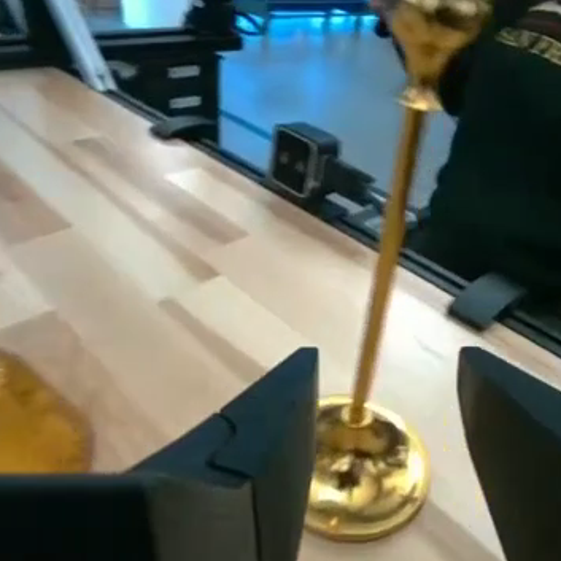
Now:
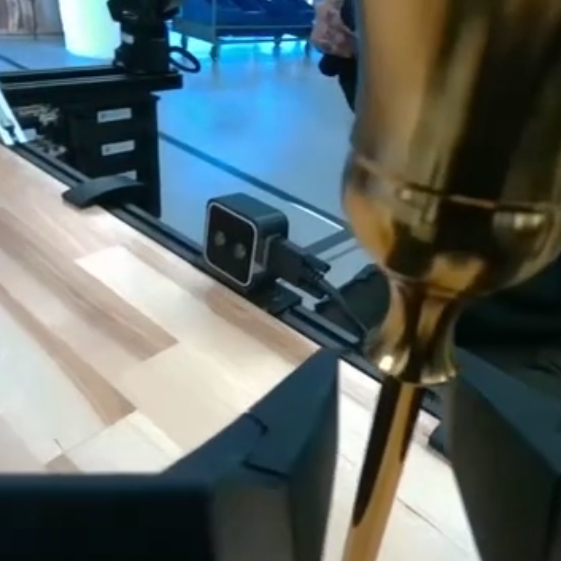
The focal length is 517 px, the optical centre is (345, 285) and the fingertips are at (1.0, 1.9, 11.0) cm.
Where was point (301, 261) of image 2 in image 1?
[350, 175]
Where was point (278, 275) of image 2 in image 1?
[330, 190]
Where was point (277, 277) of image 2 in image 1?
[328, 192]
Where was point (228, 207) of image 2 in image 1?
[292, 130]
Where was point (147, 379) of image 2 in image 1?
[226, 256]
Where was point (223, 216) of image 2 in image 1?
[287, 138]
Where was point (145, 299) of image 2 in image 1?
[222, 205]
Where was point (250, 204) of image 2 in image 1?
[310, 130]
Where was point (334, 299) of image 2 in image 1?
[378, 209]
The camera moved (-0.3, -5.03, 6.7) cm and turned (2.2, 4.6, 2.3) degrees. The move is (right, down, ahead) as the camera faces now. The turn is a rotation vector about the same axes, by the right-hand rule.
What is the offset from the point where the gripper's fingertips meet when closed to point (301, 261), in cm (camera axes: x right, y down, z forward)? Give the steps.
Match in image 1: (350, 175)
Lens distortion: small
With the camera's turn undone = (350, 175) rotated by (-2.2, -4.6, -2.3) degrees = (305, 196)
Shift in y = 196 - 261 = -65 px
Pixels from centre = 196 - 285 = -89 px
Depth = (focal length * move down - pixels from centre * move ahead) / shift = (517 * (-5.03) - (-89) * 6.7) / (-65) = (-2600.51 - (-596.3)) / (-65) = -2004.21 / (-65) = 30.8 cm
Right of the camera = (x - centre x) * depth / focal length = (301 - 345) * 30.8 / 517 = -2.6 cm
Down from the camera = (y - centre y) * depth / focal length = (261 - 285) * 30.8 / 517 = -1.4 cm
Offset = (right, down, depth) - fingertips = (-2.6, -1.4, 30.8) - (1.0, 1.9, 11.0) = (-3.6, -3.3, 19.8) cm
If I closed now, would that point be between the fingertips? no
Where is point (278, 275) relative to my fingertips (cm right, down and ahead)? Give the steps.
Match in image 1: (330, 190)
Lens distortion: small
With the camera's turn undone = (330, 190) rotated by (-2.2, -4.6, -2.3) degrees = (285, 211)
Shift in y = 211 - 275 = -64 px
Pixels from centre = 211 - 285 = -74 px
Depth = (focal length * move down - pixels from centre * move ahead) / shift = (517 * (-5.03) - (-74) * 6.7) / (-64) = (-2600.51 - (-495.8)) / (-64) = -2104.71 / (-64) = 32.9 cm
Right of the camera = (x - centre x) * depth / focal length = (278 - 345) * 32.9 / 517 = -4.3 cm
Down from the camera = (y - centre y) * depth / focal length = (275 - 285) * 32.9 / 517 = -0.6 cm
Offset = (right, down, depth) - fingertips = (-4.3, -0.6, 32.9) - (1.0, 1.9, 11.0) = (-5.3, -2.5, 21.9) cm
If I closed now, would that point be between the fingertips? no
